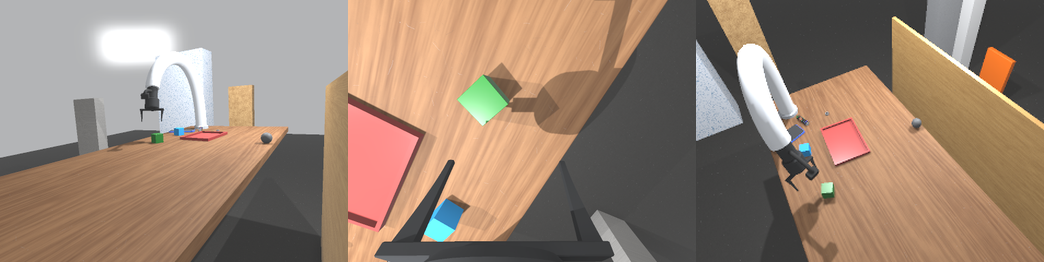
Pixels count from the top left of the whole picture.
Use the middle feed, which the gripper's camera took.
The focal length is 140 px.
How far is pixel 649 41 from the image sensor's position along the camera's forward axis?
2.576 feet

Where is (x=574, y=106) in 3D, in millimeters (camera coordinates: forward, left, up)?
(203, -77, 36)

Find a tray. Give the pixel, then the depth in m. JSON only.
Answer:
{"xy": [376, 163], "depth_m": 0.217}

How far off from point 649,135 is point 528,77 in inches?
46.66

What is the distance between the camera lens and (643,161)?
103.7 centimetres

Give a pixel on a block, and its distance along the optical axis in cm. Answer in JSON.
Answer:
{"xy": [443, 220], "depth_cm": 21.7}

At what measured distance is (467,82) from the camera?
0.614 feet

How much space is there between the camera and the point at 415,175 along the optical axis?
0.753 feet

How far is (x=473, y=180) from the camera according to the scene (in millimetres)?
237

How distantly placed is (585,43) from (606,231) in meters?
1.319

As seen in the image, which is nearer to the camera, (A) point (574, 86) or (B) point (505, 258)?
(B) point (505, 258)

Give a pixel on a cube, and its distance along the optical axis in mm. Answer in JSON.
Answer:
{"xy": [484, 99], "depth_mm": 155}

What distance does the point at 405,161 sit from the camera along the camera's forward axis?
0.678ft

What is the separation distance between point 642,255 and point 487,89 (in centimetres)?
143.7

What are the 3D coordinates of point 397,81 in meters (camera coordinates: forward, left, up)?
(0.184, 0.166, 0.066)

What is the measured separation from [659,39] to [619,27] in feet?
3.214

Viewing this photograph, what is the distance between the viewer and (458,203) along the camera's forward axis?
0.822 feet

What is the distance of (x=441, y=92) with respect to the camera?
0.190m

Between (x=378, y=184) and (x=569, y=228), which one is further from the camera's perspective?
(x=569, y=228)

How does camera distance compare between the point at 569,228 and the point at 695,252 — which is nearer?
the point at 569,228
